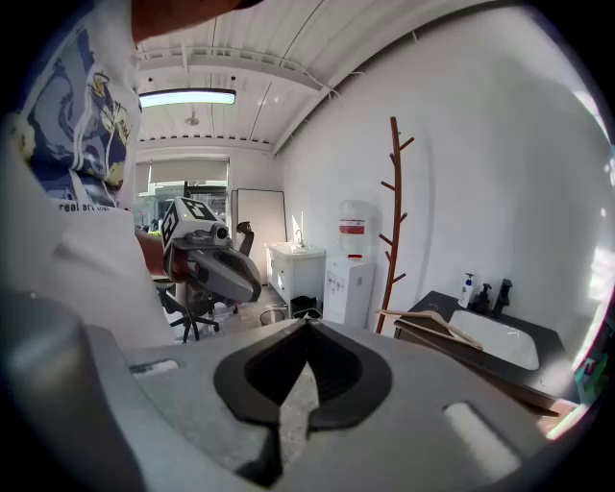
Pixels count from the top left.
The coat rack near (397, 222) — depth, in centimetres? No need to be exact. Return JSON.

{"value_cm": 65}

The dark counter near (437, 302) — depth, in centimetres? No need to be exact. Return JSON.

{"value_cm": 58}

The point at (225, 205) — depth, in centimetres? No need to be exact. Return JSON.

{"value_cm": 285}

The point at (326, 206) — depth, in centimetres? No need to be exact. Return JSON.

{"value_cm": 162}

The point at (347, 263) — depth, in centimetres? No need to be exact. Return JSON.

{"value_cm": 102}

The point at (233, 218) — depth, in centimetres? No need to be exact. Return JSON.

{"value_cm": 251}

